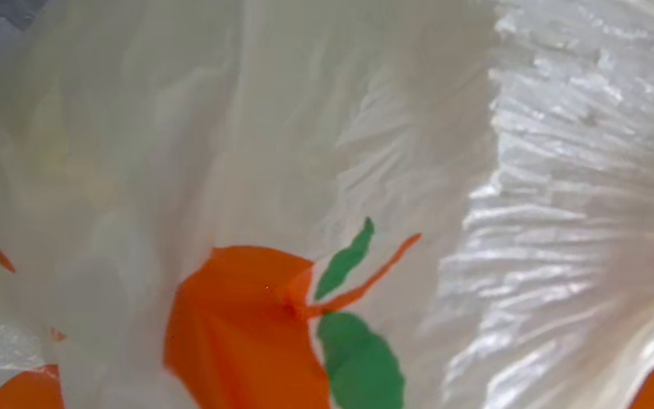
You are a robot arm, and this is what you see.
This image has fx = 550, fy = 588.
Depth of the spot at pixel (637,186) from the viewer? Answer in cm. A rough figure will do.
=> 7 cm
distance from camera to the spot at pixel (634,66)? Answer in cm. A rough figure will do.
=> 8 cm
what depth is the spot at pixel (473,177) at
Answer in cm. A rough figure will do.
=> 7 cm
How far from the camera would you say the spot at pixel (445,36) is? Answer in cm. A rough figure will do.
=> 9 cm
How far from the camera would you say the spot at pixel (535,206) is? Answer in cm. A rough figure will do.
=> 7 cm
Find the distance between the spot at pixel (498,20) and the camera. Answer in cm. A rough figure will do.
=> 8 cm
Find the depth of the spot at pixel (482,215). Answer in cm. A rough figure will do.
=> 7 cm
